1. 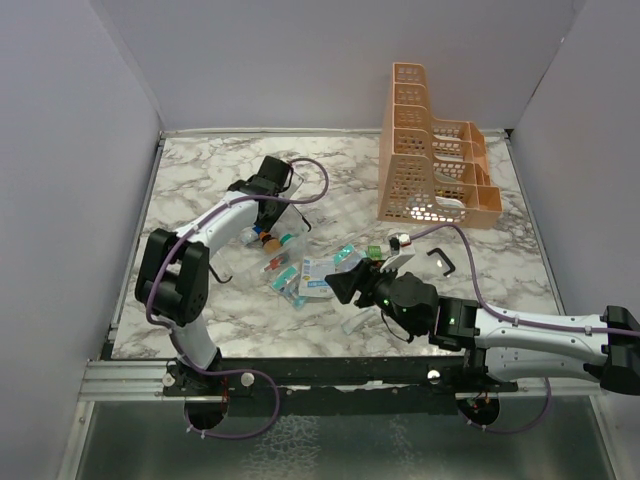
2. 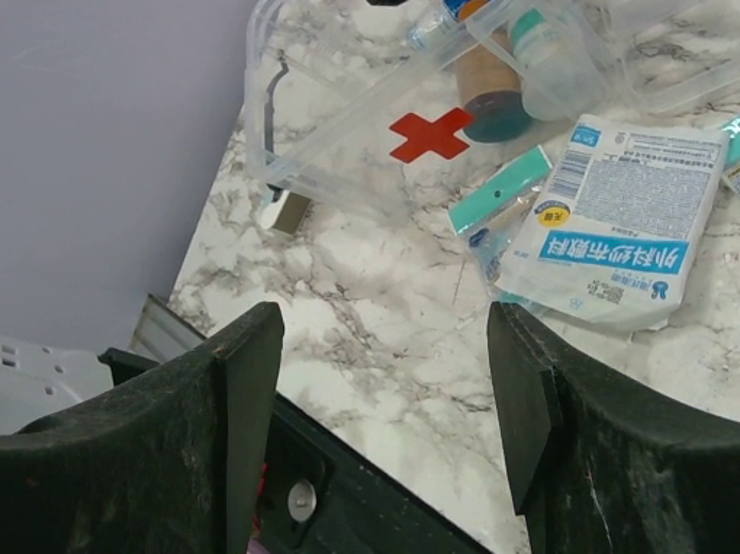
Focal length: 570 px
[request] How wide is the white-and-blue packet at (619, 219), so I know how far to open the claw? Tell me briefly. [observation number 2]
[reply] Looks like 86 millimeters.
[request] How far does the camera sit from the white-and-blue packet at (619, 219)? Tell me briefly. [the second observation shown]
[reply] 297 millimeters.
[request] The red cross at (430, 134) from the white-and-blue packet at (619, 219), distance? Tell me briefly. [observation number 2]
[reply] roughly 117 millimeters
